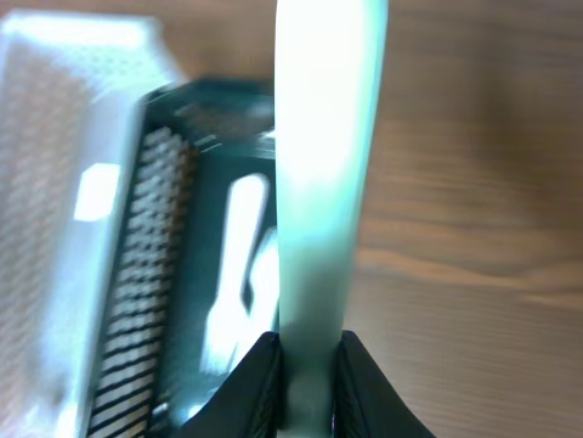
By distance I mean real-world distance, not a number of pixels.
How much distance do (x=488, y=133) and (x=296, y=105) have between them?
0.973 ft

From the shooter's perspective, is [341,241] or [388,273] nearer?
[341,241]

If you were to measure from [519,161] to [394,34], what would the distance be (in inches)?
5.87

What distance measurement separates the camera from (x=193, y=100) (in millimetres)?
264

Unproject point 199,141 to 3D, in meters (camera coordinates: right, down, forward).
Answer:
(-0.076, -0.064, 0.330)

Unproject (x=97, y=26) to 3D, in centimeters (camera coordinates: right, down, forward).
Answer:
(-13.6, -13.6, 28.0)

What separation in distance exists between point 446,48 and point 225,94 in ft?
0.65

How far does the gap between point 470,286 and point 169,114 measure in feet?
0.85

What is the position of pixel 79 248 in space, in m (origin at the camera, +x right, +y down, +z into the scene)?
(-0.190, 0.027, 0.360)

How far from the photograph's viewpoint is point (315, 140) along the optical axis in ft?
0.22

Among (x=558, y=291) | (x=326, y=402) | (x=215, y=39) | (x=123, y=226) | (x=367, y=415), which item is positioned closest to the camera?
(x=367, y=415)

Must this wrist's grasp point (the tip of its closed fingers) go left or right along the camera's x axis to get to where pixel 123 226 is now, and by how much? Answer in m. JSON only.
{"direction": "left", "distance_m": 0.114}

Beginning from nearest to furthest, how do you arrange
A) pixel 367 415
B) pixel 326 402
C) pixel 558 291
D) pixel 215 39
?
pixel 367 415 < pixel 326 402 < pixel 558 291 < pixel 215 39

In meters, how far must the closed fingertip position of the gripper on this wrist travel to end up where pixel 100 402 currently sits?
0.23

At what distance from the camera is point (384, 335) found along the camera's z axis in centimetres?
30.6

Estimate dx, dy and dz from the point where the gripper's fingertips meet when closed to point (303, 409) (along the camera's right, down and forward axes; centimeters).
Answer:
(-0.1, 0.6, -1.1)

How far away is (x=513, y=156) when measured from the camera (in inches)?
12.02

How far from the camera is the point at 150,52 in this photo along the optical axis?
0.29 metres

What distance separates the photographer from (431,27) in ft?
1.08

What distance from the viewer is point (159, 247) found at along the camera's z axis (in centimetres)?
30.7

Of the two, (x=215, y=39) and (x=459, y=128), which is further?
(x=215, y=39)

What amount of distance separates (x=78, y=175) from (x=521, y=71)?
0.40m

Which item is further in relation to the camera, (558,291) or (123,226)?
(558,291)

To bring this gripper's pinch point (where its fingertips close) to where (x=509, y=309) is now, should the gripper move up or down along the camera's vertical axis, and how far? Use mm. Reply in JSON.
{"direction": "down", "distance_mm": 34}

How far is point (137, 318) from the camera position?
0.957 feet

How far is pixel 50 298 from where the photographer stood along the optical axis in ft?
1.18

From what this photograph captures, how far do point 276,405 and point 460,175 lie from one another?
0.908 feet
